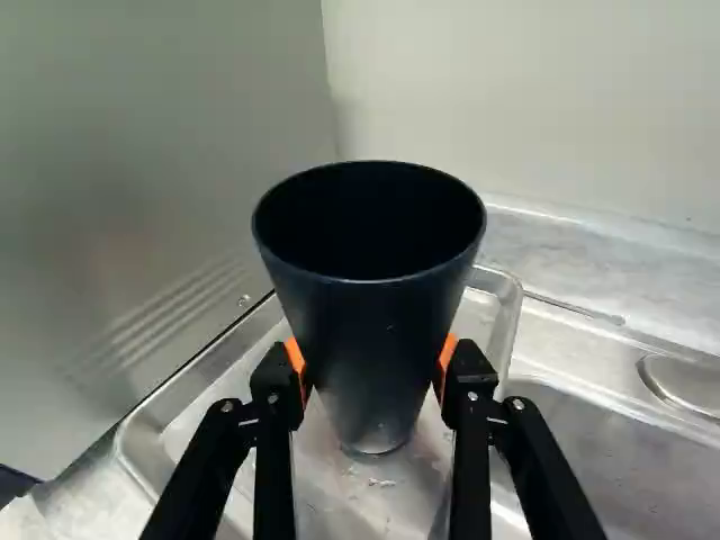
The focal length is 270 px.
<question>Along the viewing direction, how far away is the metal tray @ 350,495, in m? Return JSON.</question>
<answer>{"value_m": 0.188}</answer>
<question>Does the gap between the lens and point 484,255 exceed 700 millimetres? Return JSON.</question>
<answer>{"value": false}</answer>
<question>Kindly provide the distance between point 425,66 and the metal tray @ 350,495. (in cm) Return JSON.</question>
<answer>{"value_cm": 39.2}</answer>
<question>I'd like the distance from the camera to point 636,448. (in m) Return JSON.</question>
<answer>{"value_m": 0.204}</answer>
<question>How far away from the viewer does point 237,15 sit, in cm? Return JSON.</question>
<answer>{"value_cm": 17.6}</answer>
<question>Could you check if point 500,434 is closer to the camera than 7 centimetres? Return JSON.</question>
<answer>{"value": false}</answer>
